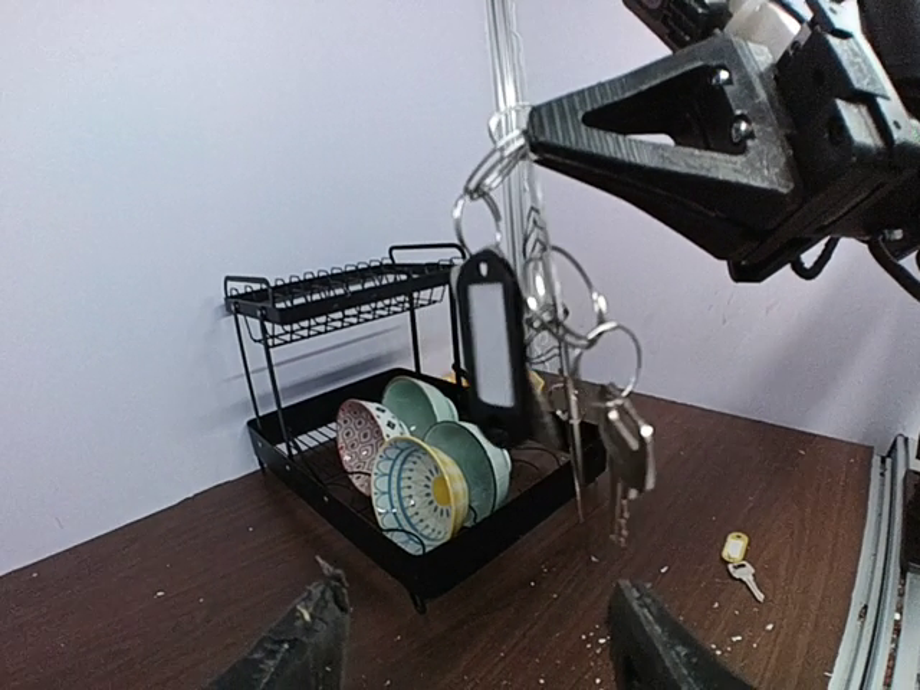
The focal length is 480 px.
- Is the pixel column number of the silver key at pixel x=742, y=571 lower than that of the image's centre column?
- No.
- Which way, right or left, should you tell someone standing behind the camera and facing the same way to turn so the silver key at pixel x=742, y=571 is straight ahead?
- Right.
